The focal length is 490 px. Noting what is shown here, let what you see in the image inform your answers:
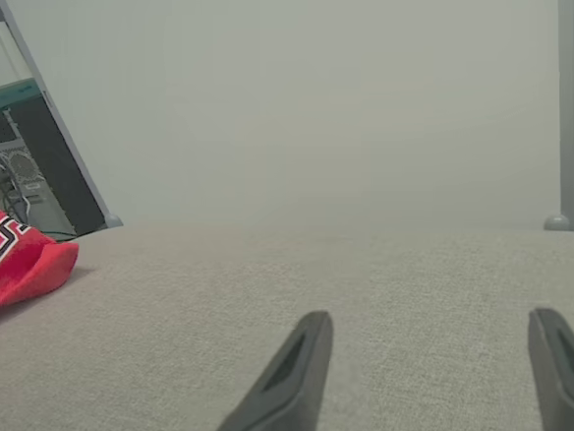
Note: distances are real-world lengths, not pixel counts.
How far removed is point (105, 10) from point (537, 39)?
708mm

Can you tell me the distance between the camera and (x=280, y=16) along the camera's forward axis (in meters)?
0.76

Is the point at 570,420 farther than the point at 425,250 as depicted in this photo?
No

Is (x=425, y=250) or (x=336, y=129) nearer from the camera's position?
(x=425, y=250)

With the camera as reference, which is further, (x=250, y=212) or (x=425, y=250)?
(x=250, y=212)

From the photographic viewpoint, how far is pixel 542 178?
650mm

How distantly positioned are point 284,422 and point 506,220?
712 millimetres

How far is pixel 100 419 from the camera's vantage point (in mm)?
303

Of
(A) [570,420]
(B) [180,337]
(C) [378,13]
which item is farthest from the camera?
(C) [378,13]

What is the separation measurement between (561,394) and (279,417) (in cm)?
4.7

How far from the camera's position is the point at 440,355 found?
25.9 centimetres

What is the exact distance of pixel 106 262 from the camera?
543mm

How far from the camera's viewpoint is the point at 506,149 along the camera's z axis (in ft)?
2.17

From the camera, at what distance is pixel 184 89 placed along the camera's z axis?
0.93 metres

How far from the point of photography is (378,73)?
717mm

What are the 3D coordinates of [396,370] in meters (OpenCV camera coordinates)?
(0.058, 0.085, 0.258)

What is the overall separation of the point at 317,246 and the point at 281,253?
0.03 m

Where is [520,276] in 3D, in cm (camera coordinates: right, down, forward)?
(15.9, 4.2, 31.1)

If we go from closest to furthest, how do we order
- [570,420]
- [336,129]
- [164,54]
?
[570,420], [336,129], [164,54]

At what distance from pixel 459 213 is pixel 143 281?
48.7 centimetres

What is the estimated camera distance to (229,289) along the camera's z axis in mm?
404

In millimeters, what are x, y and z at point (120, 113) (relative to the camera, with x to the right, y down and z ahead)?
(-298, -188, 1032)

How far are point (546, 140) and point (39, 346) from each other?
609 millimetres
